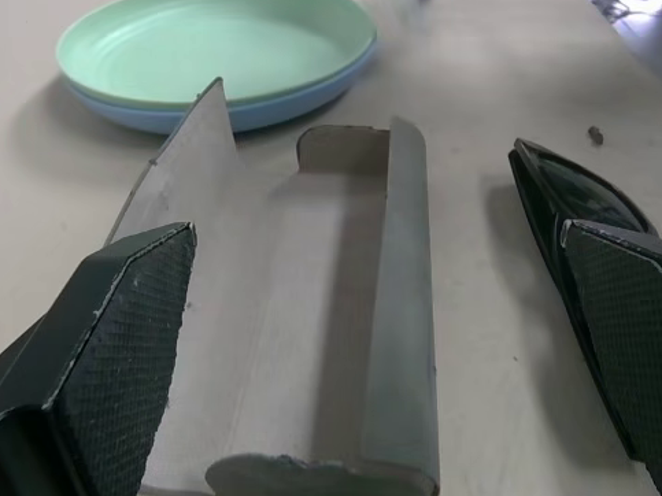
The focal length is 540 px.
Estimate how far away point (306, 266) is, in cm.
19.3
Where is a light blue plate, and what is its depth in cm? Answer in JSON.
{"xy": [270, 111], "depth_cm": 25.2}
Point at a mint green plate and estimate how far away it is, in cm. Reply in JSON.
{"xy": [148, 50], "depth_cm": 34.4}
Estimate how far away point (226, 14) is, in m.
0.38
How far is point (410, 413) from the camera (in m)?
0.12
